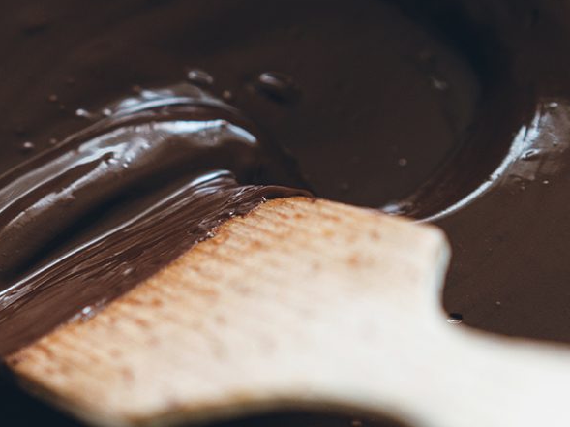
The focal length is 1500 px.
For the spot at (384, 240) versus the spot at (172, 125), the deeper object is the spot at (172, 125).
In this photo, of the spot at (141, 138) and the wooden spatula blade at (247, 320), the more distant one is the spot at (141, 138).
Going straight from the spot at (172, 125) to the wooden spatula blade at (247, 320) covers 0.06 meters.
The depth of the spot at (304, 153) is 0.26 meters.
